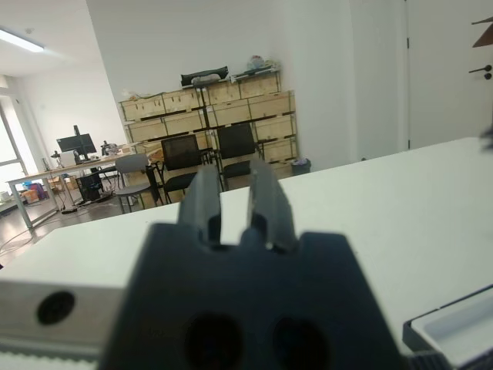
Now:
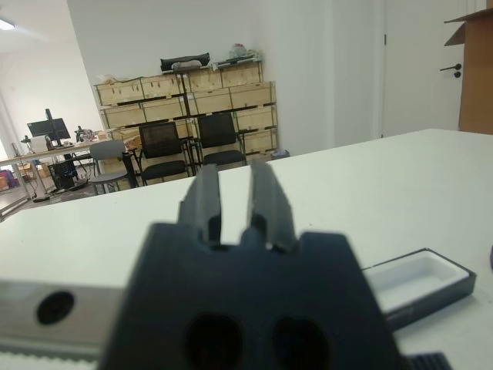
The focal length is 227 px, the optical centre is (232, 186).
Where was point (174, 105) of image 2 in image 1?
[194, 118]
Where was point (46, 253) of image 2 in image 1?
[84, 277]
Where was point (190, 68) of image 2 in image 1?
[209, 82]
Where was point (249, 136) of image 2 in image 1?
[268, 146]
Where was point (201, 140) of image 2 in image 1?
[220, 151]
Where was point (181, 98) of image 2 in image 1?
[201, 111]
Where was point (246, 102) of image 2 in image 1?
[264, 112]
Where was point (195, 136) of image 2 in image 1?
[214, 147]
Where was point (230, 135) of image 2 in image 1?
[249, 145]
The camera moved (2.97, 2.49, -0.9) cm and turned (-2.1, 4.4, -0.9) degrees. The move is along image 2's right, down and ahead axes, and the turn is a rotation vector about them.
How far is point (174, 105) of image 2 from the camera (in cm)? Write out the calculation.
In image 1: (194, 118)
Lens distortion: small
Corrected for the turn = (194, 118) rotated by (2.1, -4.4, 0.9) degrees = (176, 107)
Shift in x = 176 - 174 = 2 px, too small to triangulate
Depth by eye ≈ 291.1 cm
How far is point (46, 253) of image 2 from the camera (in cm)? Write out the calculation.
In image 1: (84, 277)
Lens distortion: small
Corrected for the turn = (84, 277) rotated by (2.1, -4.4, 0.9) degrees = (59, 270)
Shift in y = 270 - 253 = 17 px
Pixels from centre = 270 - 186 = 84 px
Depth = (focal length × move down - pixels from centre × move ahead) / shift = (227 × 2.49 - 84 × (-0.9)) / 17 = (565.23 - (-75.6)) / 17 = 640.83 / 17 = 37.7 cm
